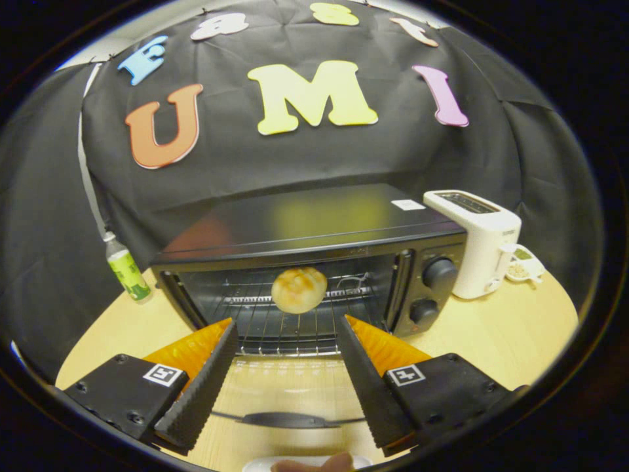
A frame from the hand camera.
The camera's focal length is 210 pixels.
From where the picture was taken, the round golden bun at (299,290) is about 232 mm away.
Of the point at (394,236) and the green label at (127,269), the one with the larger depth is the green label at (127,269).
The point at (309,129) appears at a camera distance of 513 mm.
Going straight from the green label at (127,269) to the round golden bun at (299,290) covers 391 mm.
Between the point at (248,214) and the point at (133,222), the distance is 603 mm.
